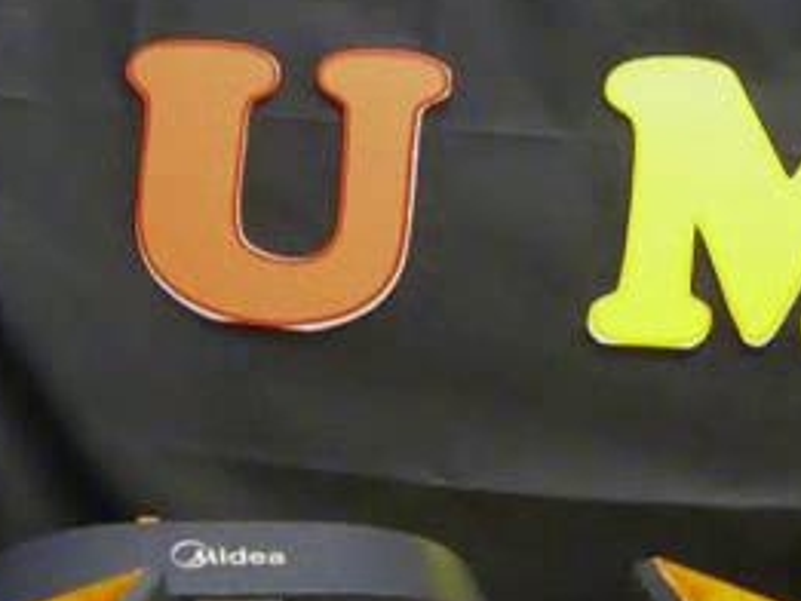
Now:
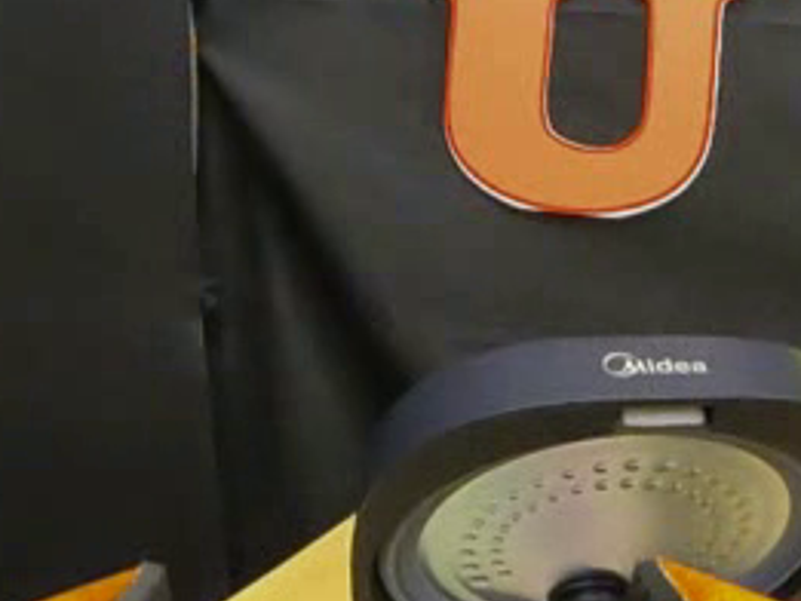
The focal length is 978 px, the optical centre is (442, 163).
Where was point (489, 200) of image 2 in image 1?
[181, 310]
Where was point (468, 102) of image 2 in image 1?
[159, 209]
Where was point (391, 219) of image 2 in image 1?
[84, 325]
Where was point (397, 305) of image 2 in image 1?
[92, 410]
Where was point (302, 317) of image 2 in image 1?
[0, 422]
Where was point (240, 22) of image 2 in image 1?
out of view
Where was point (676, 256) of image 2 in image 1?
[372, 369]
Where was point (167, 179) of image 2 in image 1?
out of view
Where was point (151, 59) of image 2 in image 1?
out of view
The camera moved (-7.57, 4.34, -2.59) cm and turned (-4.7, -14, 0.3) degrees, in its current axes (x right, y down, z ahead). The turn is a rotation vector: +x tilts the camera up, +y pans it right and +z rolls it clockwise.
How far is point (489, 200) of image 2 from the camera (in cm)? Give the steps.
Match in image 1: (181, 310)
Lens distortion: too large to triangulate
Estimated depth ≈ 105.7 cm
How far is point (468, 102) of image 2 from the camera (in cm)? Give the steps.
Match in image 1: (159, 209)
Lens distortion: too large to triangulate
Estimated depth ≈ 106.0 cm
